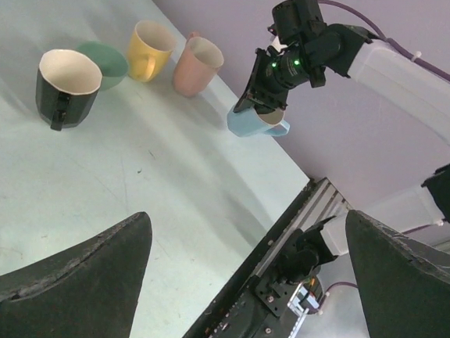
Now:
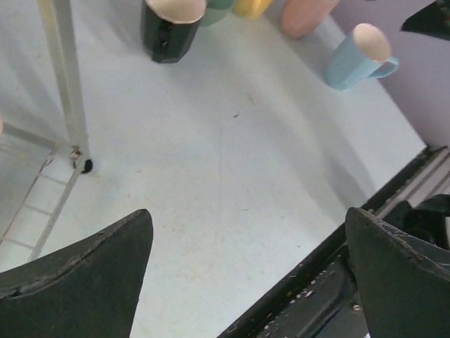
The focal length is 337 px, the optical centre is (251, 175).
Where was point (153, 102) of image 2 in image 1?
[54, 167]
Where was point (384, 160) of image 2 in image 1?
[277, 195]
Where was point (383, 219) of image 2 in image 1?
[282, 247]
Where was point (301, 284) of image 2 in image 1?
[217, 319]
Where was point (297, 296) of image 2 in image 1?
[214, 331]
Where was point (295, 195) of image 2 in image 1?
[203, 238]
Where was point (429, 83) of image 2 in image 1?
[304, 127]
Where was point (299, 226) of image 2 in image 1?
[209, 265]
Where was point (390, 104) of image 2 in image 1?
[276, 147]
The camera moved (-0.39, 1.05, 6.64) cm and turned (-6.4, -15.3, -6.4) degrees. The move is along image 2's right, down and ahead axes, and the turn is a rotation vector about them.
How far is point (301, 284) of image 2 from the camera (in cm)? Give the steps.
Same point in image 1: (217, 319)
Lens distortion: small
With the camera's turn undone = (217, 319) rotated by (6.4, 15.3, 6.4) degrees = (294, 277)
Shift in x = 294 − 301 = -7 px, too small to triangulate
Depth by eye ≈ 51.2 cm
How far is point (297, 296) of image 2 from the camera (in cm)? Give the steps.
Same point in image 1: (214, 331)
Lens distortion: small
With the camera's turn undone = (214, 331) rotated by (6.4, 15.3, 6.4) degrees = (290, 287)
Shift in y = 287 − 296 = -9 px, too small to triangulate
Depth by eye ≈ 49.5 cm
